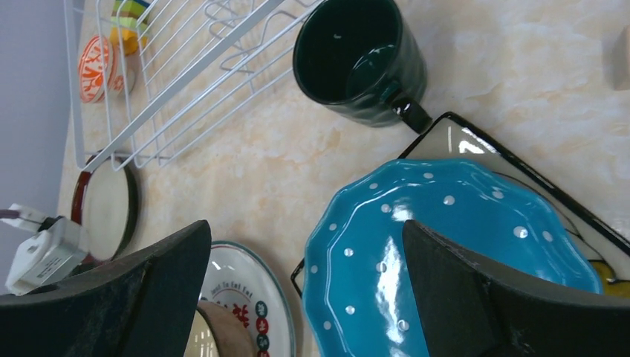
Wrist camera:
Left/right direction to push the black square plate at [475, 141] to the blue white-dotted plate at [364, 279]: left.
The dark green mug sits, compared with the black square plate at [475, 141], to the left in the photo.
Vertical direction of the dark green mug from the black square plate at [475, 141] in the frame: up
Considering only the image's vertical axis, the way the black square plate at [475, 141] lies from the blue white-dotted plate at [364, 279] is up.
